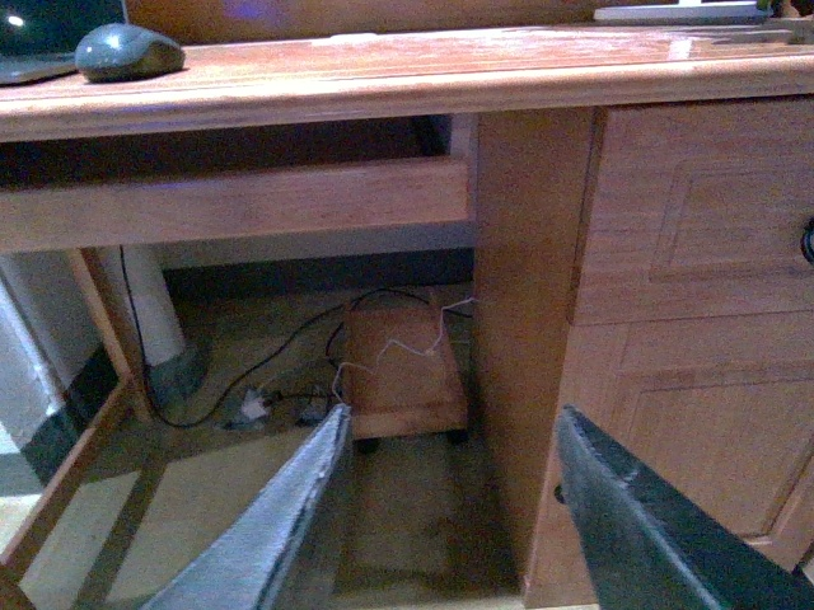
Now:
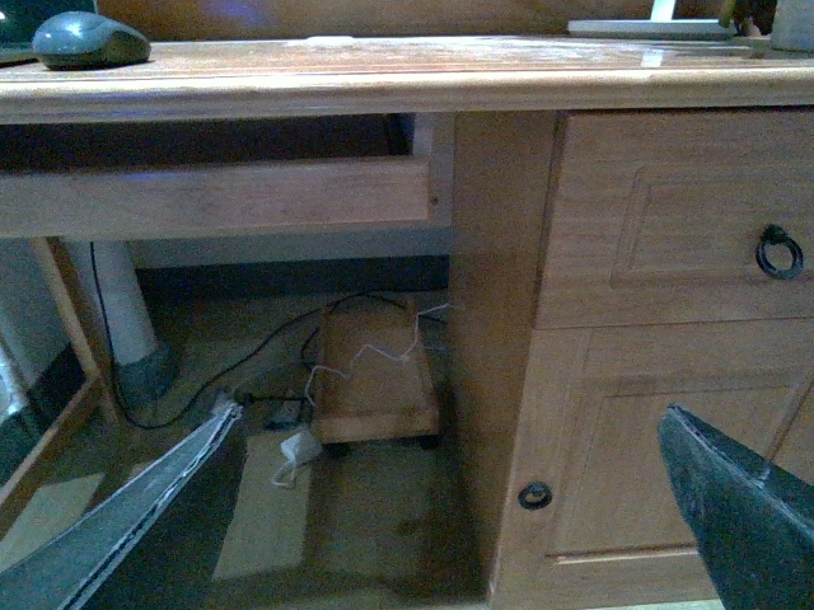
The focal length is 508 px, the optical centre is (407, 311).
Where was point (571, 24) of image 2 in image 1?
[599, 12]
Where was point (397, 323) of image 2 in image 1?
[421, 318]
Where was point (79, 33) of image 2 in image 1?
[118, 46]
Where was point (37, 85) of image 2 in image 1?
[83, 100]
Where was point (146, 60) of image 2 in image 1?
[181, 68]
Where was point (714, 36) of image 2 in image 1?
[749, 19]
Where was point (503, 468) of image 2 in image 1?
[537, 463]
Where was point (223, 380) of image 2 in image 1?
[250, 378]
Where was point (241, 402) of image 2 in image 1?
[268, 399]
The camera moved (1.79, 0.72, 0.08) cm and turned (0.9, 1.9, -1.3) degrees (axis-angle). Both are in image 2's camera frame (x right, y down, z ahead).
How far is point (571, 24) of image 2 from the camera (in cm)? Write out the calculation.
Same point in image 1: (599, 12)
Lens distortion: small
Corrected for the turn = (599, 12) rotated by (-0.9, -1.9, 1.3) degrees = (585, 30)
Disparity in x = 585 − 571 = 14 px
Pixels from centre = 585 − 407 = 178 px
Depth = (focal length × move right − pixels from centre × move ahead) ÷ disparity = (508 × 1.79 − 178 × 0.08) ÷ 14 = (909.32 − 14.24) ÷ 14 = 895.08 ÷ 14 = 63.9 cm
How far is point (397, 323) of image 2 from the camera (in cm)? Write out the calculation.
Same point in image 1: (421, 318)
Lens distortion: small
Corrected for the turn = (421, 318) rotated by (-0.9, -1.9, 1.3) degrees = (404, 326)
Disparity in x = 404 − 397 = 7 px, too small to triangulate
Estimated depth ≈ 127.4 cm
